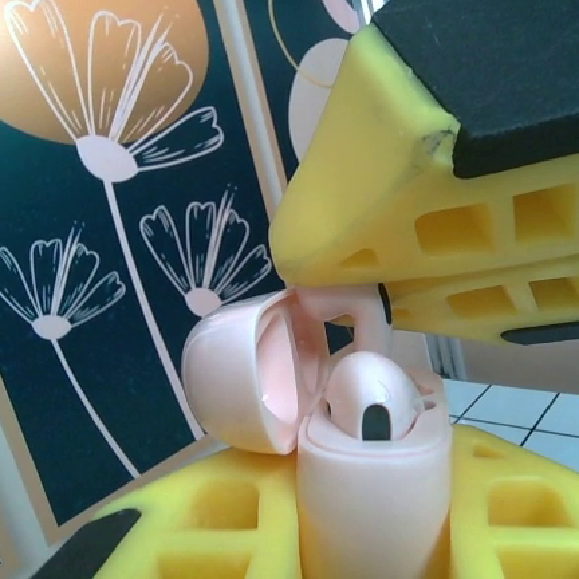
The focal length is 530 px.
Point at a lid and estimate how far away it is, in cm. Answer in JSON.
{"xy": [255, 358], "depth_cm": 6.8}
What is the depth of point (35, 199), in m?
0.447
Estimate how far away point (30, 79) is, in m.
0.448
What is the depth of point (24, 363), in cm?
43.5
